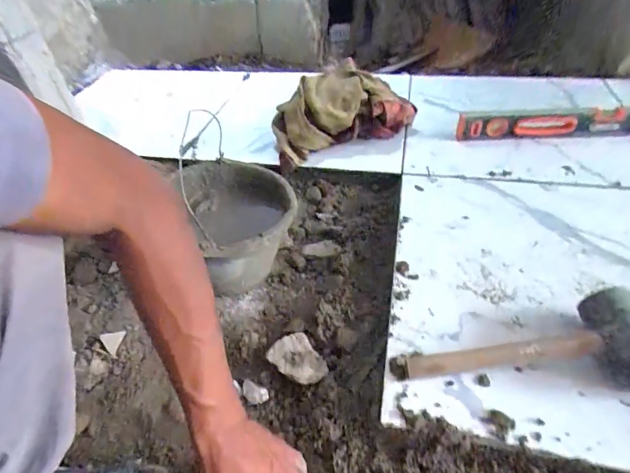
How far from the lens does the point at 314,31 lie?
1.38 m

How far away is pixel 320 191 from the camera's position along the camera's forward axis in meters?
0.86

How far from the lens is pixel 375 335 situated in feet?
1.85

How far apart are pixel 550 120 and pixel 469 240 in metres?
0.40

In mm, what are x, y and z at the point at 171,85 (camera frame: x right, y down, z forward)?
(-447, -467, 1206)

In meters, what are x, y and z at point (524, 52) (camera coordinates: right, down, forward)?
(0.765, -0.670, 1.420)

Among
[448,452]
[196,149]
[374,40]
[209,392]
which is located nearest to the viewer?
[209,392]

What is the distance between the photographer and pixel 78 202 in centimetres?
26.8

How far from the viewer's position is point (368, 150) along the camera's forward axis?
0.87 metres

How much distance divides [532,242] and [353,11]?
1029mm

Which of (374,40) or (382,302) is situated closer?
(382,302)

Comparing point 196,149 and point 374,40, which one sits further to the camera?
point 374,40

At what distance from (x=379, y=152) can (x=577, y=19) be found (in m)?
0.92

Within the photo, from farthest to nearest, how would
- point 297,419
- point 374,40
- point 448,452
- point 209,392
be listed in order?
point 374,40
point 297,419
point 448,452
point 209,392

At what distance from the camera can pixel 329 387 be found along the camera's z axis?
52.6 cm

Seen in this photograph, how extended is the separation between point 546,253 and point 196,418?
56.5 centimetres

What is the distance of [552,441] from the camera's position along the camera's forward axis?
430 mm

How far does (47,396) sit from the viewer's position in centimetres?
32.8

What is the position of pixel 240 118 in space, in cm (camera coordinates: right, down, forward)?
(-24.3, -38.2, 126.6)

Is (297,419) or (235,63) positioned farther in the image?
(235,63)

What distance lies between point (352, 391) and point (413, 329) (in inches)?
4.70

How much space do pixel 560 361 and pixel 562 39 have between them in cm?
126.3

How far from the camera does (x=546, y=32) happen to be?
51.08 inches
